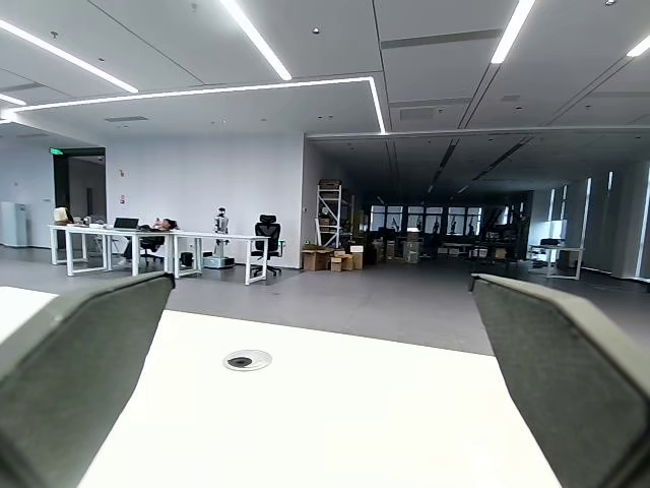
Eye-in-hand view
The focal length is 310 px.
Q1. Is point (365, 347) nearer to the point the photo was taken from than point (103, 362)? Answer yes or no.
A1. no

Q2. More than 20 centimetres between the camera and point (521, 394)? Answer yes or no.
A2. no

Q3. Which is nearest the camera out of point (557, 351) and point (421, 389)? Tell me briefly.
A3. Should be point (557, 351).

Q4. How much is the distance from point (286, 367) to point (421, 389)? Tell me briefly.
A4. roughly 15.2 centimetres

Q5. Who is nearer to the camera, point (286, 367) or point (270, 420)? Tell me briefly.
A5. Point (270, 420) is the nearer one.

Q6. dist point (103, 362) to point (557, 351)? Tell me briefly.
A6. roughly 9.2 centimetres

